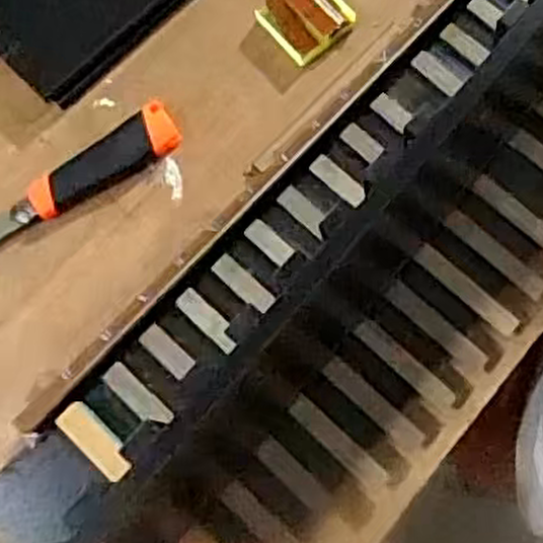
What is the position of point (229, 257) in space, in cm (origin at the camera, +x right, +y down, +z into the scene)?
(-3.2, -1.2, 60.6)

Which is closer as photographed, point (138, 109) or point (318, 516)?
point (318, 516)

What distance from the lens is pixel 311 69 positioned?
2.123 ft

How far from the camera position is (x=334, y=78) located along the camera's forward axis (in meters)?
0.638

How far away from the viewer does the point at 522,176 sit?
1.940 ft

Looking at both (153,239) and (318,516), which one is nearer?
(318,516)

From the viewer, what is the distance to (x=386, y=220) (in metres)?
0.588

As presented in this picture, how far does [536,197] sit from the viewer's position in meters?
0.589

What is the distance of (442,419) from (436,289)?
97 millimetres

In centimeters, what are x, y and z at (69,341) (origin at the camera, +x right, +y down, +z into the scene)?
(-15.1, 5.1, 61.6)

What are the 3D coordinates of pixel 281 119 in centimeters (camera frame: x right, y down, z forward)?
(0.8, -13.0, 64.4)

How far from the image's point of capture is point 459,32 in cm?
62.3

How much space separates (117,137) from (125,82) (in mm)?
51

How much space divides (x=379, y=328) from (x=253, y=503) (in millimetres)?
150

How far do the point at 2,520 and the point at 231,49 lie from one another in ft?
1.334

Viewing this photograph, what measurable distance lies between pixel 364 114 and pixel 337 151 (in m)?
0.040

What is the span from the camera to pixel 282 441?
56.5cm

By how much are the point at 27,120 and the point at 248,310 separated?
25.7 centimetres

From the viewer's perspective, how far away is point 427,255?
1.924 ft

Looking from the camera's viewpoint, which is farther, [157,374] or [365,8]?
[365,8]

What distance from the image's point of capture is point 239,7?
671 millimetres
